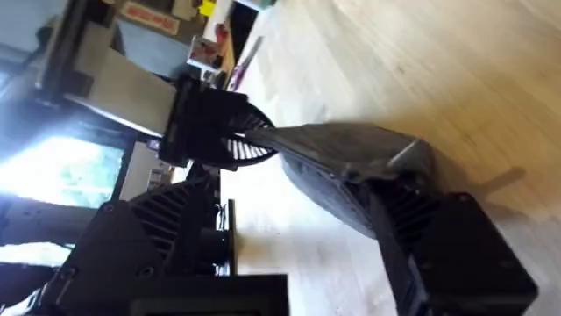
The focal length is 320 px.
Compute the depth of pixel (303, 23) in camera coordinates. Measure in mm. 546 mm
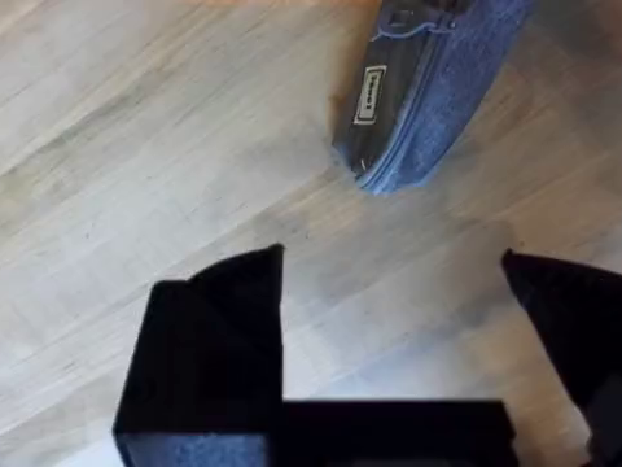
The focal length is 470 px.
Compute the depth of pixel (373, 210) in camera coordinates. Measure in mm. 359 mm
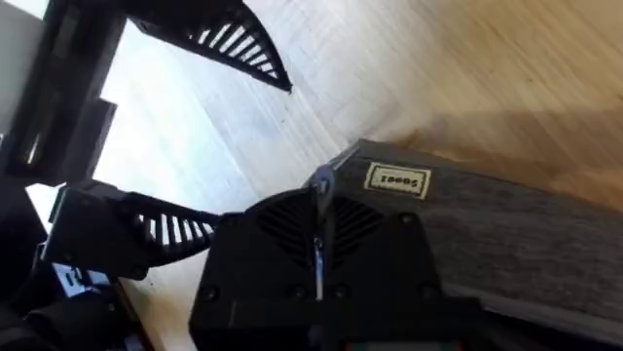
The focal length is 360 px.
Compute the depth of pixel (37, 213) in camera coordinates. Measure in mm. 428 mm
